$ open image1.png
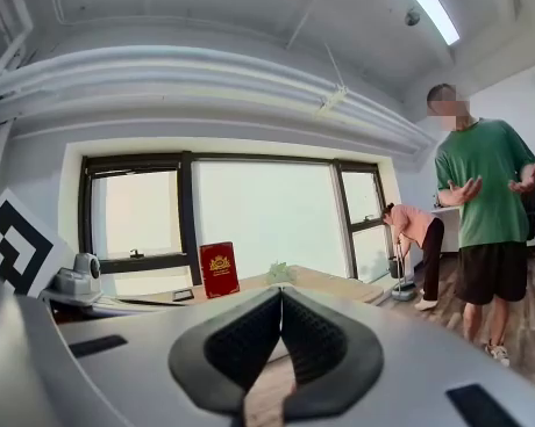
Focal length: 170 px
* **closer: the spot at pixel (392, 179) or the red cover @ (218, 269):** The red cover @ (218, 269)
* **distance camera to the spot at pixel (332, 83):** 1.09 meters
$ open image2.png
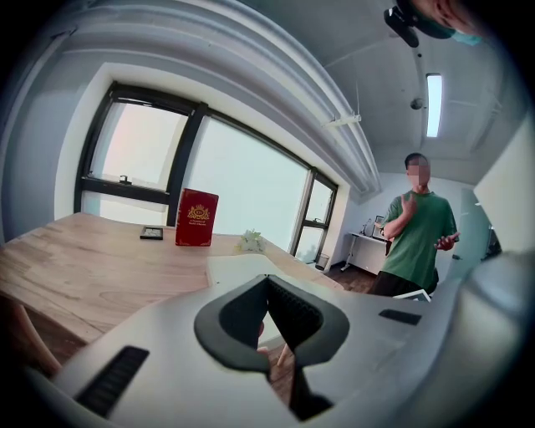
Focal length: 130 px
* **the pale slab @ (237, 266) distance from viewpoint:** 0.39 meters
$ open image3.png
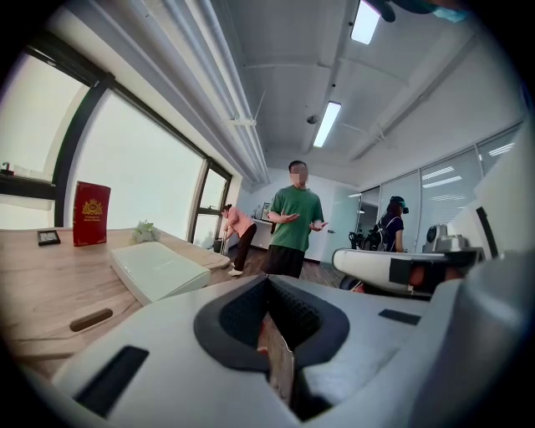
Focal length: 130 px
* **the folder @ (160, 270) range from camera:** 0.31 meters
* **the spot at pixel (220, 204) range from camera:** 2.71 meters
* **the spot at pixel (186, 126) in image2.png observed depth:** 0.84 meters
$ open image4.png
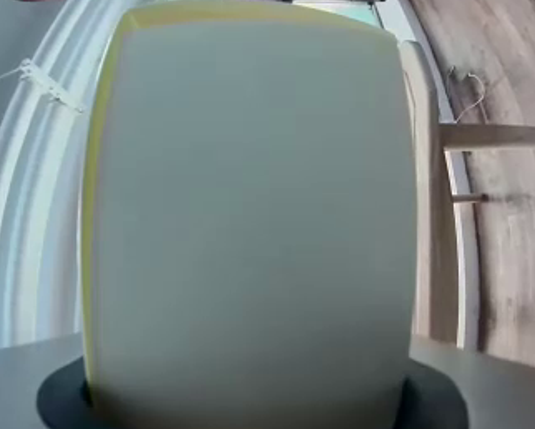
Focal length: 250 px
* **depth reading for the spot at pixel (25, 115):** 0.75 meters
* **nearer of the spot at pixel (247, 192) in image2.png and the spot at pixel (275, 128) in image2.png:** The spot at pixel (275, 128) in image2.png
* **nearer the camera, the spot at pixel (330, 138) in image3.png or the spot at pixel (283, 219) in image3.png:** The spot at pixel (283, 219) in image3.png
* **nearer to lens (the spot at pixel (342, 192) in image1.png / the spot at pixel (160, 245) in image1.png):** The spot at pixel (160, 245) in image1.png
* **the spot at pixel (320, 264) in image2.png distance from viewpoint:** 2.29 meters
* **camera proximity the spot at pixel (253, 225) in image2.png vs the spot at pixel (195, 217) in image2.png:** The spot at pixel (195, 217) in image2.png
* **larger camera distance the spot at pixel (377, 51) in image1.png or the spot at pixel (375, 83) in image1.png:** The spot at pixel (375, 83) in image1.png
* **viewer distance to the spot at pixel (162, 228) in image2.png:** 0.64 meters
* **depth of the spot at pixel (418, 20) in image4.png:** 1.28 meters
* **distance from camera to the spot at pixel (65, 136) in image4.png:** 1.00 meters
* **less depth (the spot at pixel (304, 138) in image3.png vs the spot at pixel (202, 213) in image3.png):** The spot at pixel (202, 213) in image3.png
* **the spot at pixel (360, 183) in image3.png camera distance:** 3.25 meters
